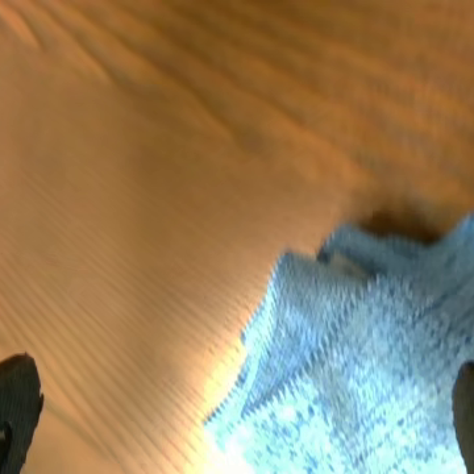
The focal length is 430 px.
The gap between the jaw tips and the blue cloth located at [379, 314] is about 51 millimeters.
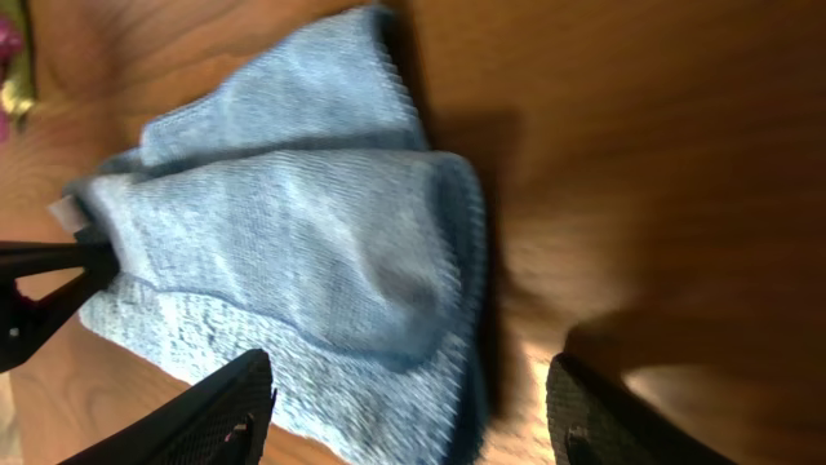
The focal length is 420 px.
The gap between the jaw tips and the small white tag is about 272 millimeters.
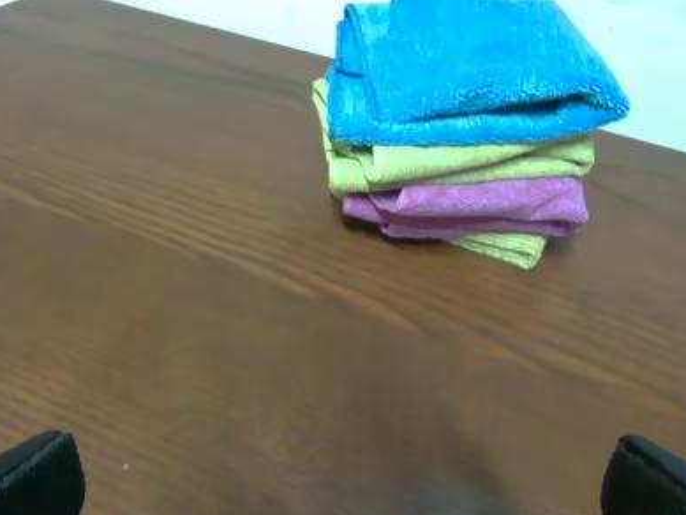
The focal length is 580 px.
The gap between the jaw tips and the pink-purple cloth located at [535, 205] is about 287 millimeters.
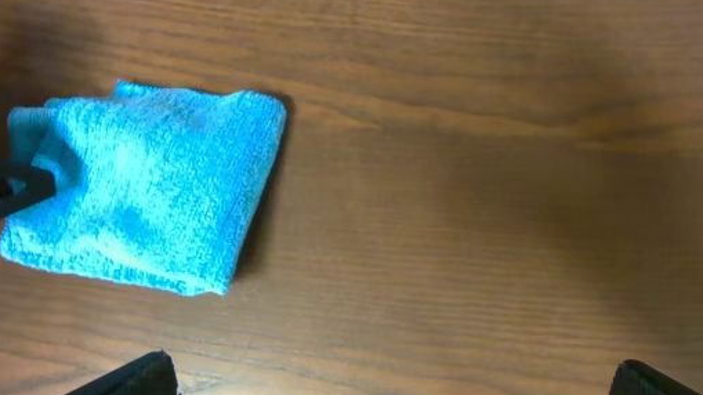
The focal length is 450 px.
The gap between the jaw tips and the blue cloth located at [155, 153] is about 235 millimeters.
